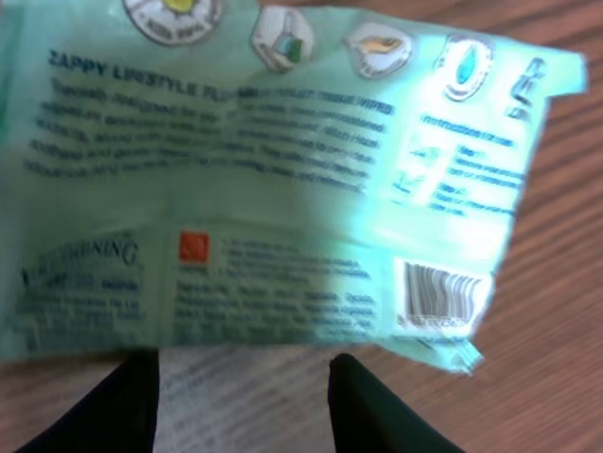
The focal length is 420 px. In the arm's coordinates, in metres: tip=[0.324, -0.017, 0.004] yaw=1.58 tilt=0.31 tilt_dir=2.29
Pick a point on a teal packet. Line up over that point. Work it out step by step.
Teal packet: at (241, 165)
Going straight down, the gripper lands at: (236, 348)
Gap right in the picture ≈ 0.001 m
Gap up in the picture ≈ 0.046 m
Picture right, in the arm's axes = (cos(yaw), sin(yaw)) = (cos(1.58), sin(1.58)) = (-0.009, 1.000)
Picture up, in the arm's axes = (-sin(yaw), cos(yaw)) = (-1.000, -0.009)
Move = gap right × picture right + gap up × picture up = 0.001 × (-0.009, 1.000) + 0.046 × (-1.000, -0.009) = (-0.046, 0.001) m
Goal = tip + move = (0.324, -0.017) + (-0.046, 0.001) = (0.278, -0.016) m
Length of the move = √((-0.046)² + 0.001²) = 0.046 m
Already lined up (within 0.02 m)? 0.046 ≥ 0.02, so no
